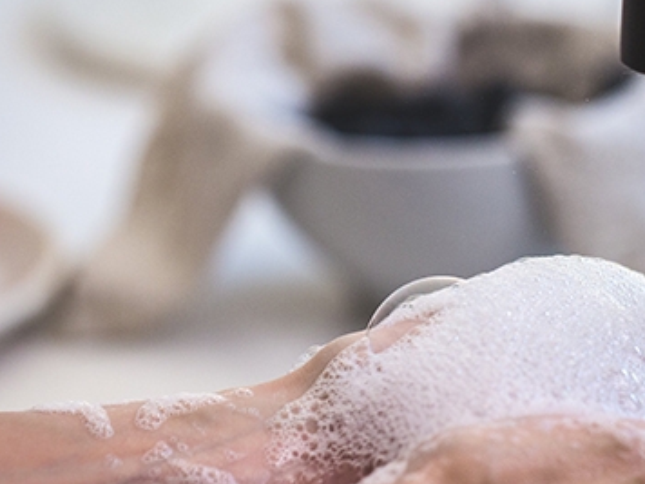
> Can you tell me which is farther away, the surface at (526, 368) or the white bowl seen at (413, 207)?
The white bowl seen at (413, 207)
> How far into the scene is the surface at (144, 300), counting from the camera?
115.4 cm
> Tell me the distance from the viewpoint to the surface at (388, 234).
108.5 cm
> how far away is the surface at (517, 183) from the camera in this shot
107.8 cm
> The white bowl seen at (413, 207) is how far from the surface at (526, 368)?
31.6 cm
